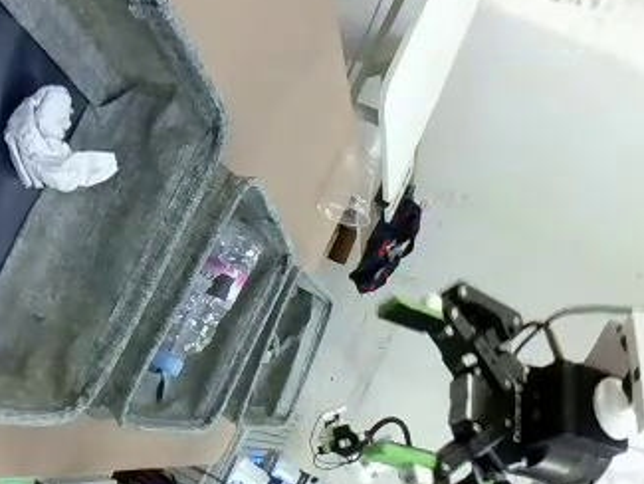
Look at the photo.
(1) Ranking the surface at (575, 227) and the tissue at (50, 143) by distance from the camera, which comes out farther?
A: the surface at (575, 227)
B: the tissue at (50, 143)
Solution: A: the surface at (575, 227)
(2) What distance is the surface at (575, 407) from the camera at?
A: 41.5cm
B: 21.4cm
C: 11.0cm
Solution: A: 41.5cm
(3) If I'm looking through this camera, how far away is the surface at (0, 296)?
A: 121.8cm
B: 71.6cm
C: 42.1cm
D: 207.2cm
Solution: C: 42.1cm
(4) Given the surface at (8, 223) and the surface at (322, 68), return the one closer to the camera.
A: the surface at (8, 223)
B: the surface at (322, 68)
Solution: A: the surface at (8, 223)
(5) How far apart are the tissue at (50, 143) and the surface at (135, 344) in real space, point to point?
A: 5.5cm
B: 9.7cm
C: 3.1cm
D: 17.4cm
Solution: D: 17.4cm
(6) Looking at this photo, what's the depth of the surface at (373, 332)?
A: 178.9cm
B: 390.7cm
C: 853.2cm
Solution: B: 390.7cm
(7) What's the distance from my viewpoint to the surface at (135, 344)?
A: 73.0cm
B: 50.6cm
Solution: B: 50.6cm
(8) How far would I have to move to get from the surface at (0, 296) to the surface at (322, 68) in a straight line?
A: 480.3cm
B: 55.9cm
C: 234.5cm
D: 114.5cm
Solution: B: 55.9cm
